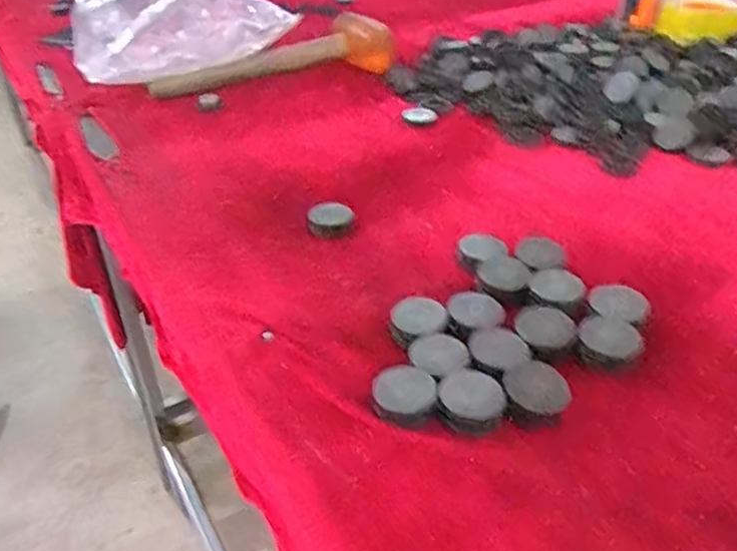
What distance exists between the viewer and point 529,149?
0.62 meters

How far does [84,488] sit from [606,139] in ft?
3.58

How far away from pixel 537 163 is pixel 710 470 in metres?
0.34

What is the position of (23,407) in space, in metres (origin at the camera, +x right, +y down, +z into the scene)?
(-0.745, 0.285, 1.411)

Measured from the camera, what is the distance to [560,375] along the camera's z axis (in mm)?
359

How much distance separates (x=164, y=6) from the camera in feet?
2.48

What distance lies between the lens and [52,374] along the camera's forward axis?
1.46 metres

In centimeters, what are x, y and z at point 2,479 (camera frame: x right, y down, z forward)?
(-70.0, 39.0, 125.3)

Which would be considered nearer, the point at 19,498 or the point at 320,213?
the point at 320,213

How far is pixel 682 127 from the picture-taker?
0.62 meters

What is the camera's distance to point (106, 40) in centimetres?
73.4

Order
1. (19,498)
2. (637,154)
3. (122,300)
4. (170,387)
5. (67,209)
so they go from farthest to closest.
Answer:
(19,498)
(170,387)
(122,300)
(67,209)
(637,154)

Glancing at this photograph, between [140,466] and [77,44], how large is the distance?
0.79 metres

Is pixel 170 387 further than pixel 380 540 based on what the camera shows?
Yes

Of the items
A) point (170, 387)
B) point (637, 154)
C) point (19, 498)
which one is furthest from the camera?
point (19, 498)

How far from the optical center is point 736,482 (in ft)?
1.01

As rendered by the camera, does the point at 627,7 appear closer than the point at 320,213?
No

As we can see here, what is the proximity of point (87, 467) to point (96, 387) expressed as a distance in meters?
0.19

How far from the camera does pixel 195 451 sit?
4.171ft

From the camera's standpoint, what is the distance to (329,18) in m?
0.83

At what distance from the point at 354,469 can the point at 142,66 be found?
1.943 ft

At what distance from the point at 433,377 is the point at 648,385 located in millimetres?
111

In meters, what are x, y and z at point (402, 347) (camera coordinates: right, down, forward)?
(0.020, 0.042, 0.389)
